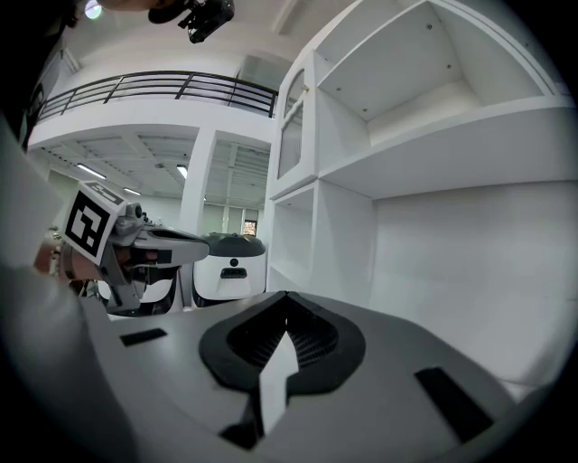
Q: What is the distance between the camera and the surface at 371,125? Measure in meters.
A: Close to 0.389 m.
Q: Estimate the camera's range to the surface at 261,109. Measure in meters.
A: Looks like 1.807 m.
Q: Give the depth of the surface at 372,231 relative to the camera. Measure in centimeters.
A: Maybe 38.6 cm.
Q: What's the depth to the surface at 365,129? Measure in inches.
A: I'd say 15.5 in.
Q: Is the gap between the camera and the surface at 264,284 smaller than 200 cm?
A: Yes
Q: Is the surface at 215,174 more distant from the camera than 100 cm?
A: Yes
